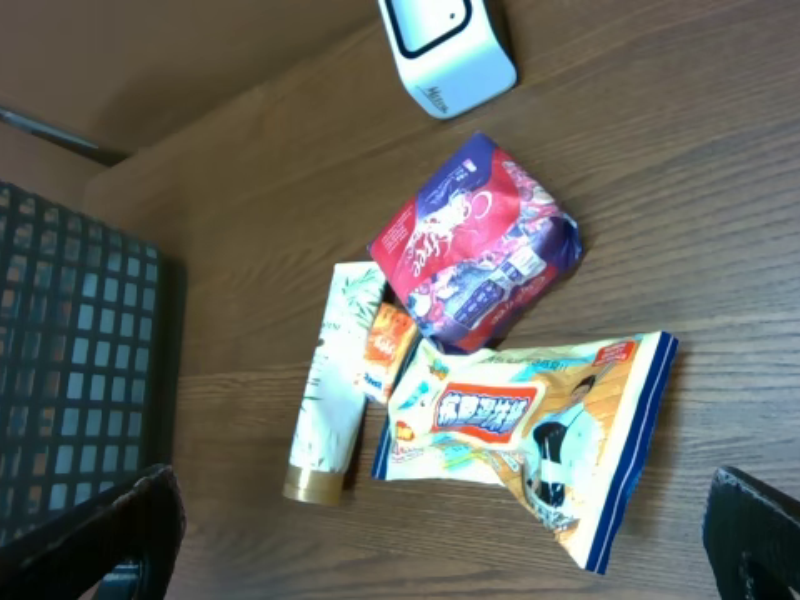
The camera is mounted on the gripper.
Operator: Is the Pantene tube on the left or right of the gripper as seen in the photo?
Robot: left
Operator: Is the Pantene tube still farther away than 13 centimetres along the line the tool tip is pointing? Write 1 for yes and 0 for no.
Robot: 1
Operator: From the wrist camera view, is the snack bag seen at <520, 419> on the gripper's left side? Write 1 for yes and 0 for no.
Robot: 0
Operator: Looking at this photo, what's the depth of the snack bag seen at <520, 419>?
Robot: ~33.1 centimetres
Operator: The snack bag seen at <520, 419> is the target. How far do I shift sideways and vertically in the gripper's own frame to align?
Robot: 4.8 centimetres right and 13.4 centimetres down
